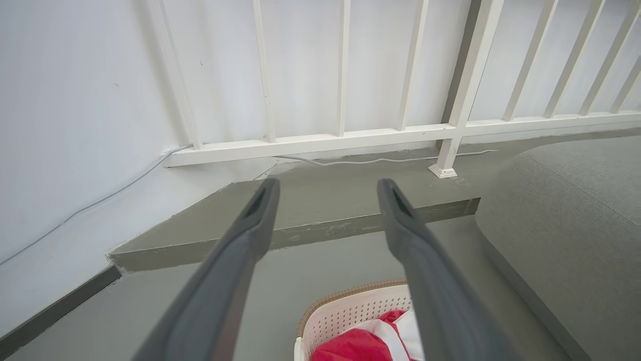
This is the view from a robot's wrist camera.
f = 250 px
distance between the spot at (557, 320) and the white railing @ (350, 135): 58.0 cm
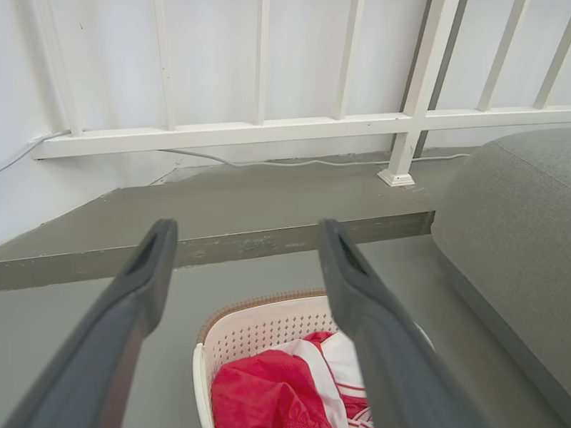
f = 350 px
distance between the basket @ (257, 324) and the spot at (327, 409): 14.5 cm
